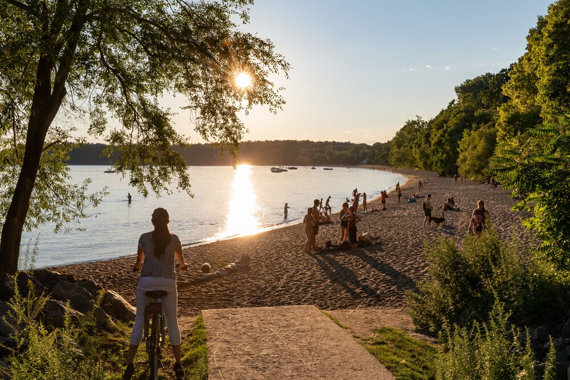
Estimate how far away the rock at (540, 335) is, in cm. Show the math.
Opposite edges: (532, 334), (549, 334)
True size ≈ 26.1 cm
Size in the image = 549 - 532 = 17 px
Focal length ≈ 410 px
Distance = focal length * true size / size in the image = 410 * 26.1 / 17 = 629.5 cm
